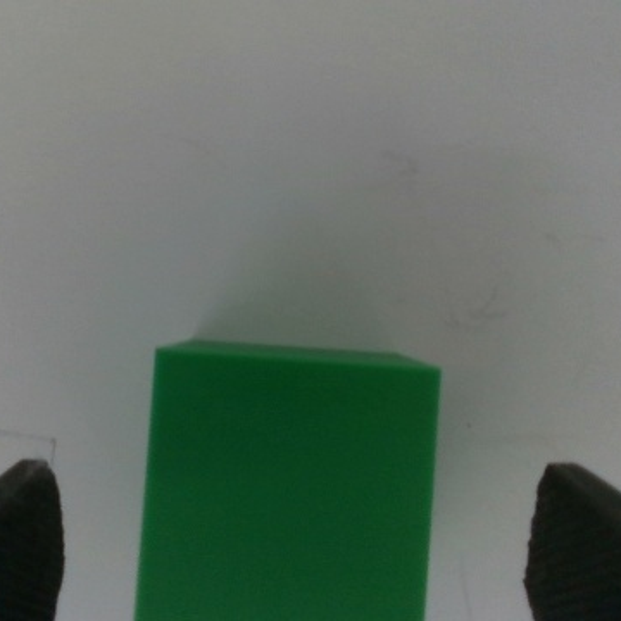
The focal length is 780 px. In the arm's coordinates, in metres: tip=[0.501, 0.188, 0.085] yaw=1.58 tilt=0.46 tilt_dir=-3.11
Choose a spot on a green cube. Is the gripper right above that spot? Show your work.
Green cube: pixel (290, 480)
Where the gripper would land: (287, 513)
Gap right in the picture ≈ 0.000 m
Gap up in the picture ≈ 0.005 m
Picture right, in the arm's axes = (cos(yaw), sin(yaw)) = (cos(1.58), sin(1.58)) = (-0.009, 1.000)
Picture up, in the arm's axes = (-sin(yaw), cos(yaw)) = (-1.000, -0.009)
Move = gap right × picture right + gap up × picture up = 0.000 × (-0.009, 1.000) + 0.005 × (-1.000, -0.009) = (-0.005, 0.000) m
Target = tip + move = (0.501, 0.188) + (-0.005, 0.000) = (0.496, 0.188) m
Distance to move = √((-0.005)² + 0.000²) = 0.005 m
Lined up (within 0.02 m)? 0.005 < 0.02, so yes
